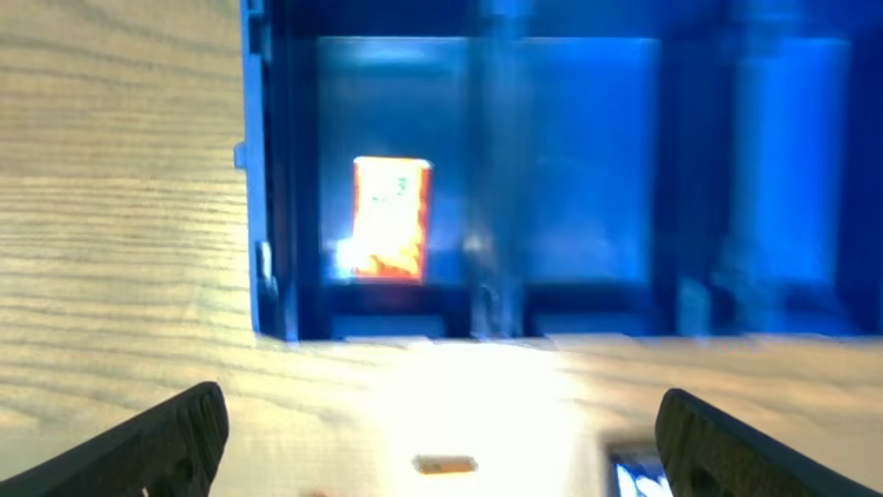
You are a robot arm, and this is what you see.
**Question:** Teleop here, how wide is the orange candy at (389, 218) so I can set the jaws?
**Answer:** 1.4 in

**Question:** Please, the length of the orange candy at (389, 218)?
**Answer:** 2.3 in

